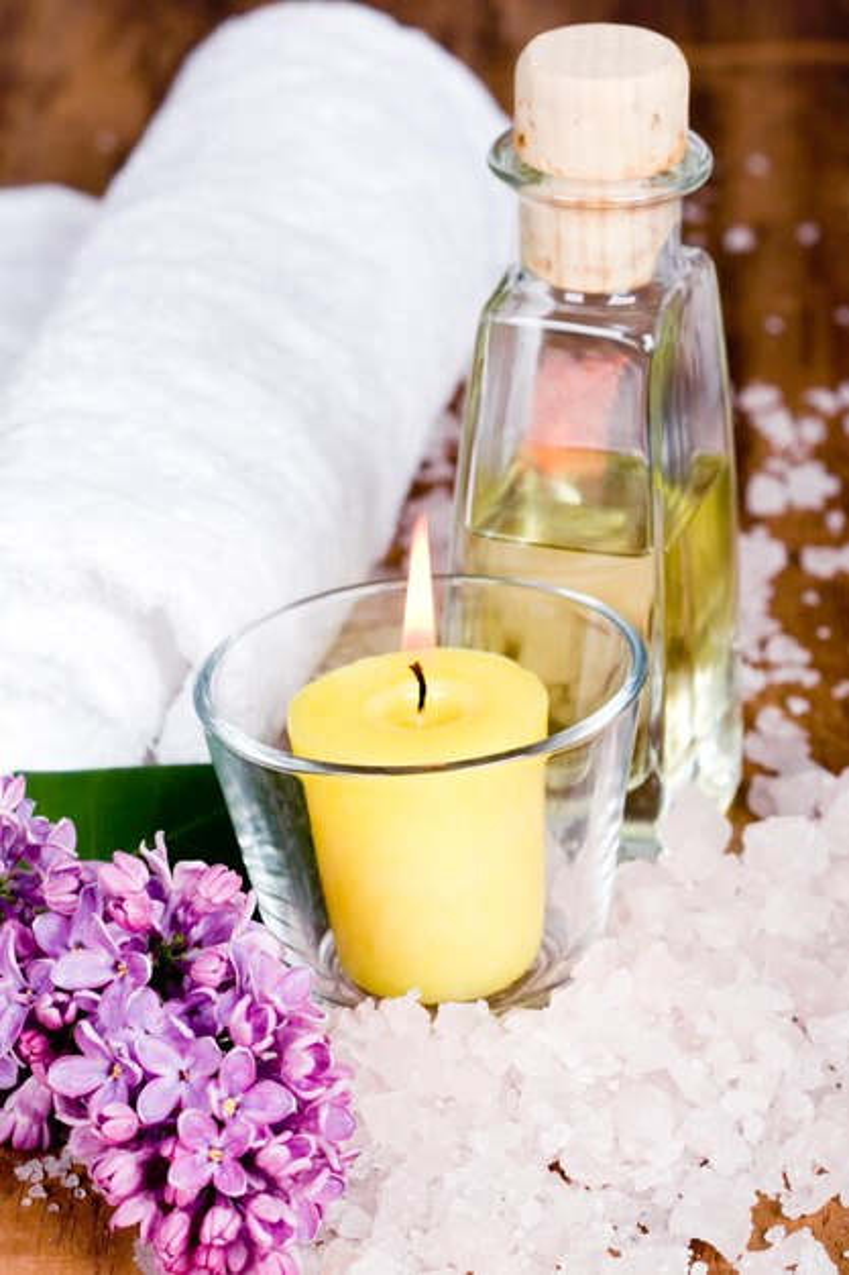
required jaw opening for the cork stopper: 2.9 cm
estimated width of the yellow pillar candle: 3.9 cm
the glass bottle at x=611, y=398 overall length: 14.9 cm
